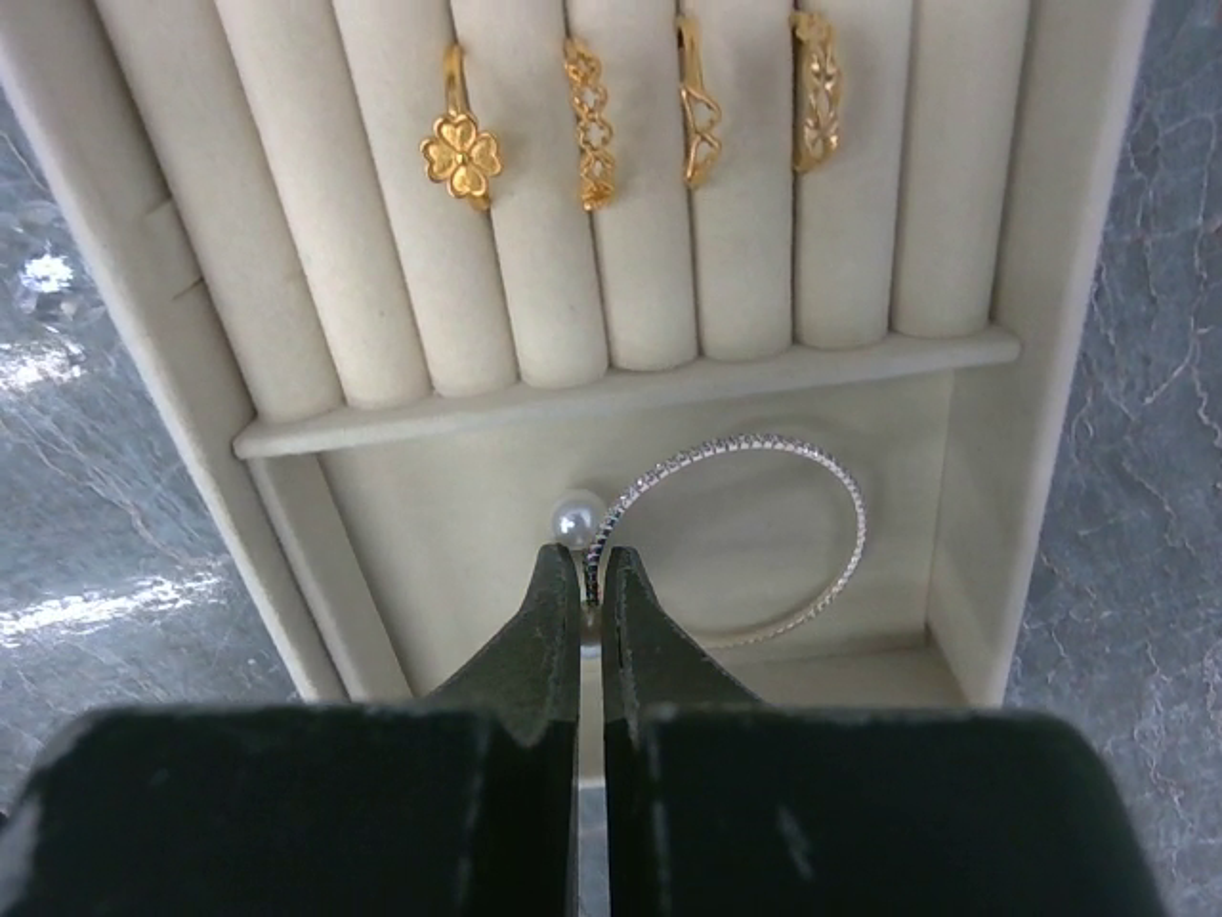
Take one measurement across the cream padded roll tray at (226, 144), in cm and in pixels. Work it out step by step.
Physical size ≈ 13.3 cm
Edge pixels: (132, 352), (1075, 352)
Size in pixels = 1075 - 132 = 943 px
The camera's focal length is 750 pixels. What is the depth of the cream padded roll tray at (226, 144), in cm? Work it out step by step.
Distance from the camera = focal length × physical size / size in pixels = 750 × 13.3 / 943 = 10.6 cm
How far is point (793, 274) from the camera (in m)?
0.119
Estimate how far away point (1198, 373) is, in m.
0.143
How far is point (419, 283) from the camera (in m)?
0.114
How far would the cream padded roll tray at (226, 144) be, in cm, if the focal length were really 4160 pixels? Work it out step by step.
Distance from the camera = focal length × physical size / size in pixels = 4160 × 13.3 / 943 = 58.7 cm
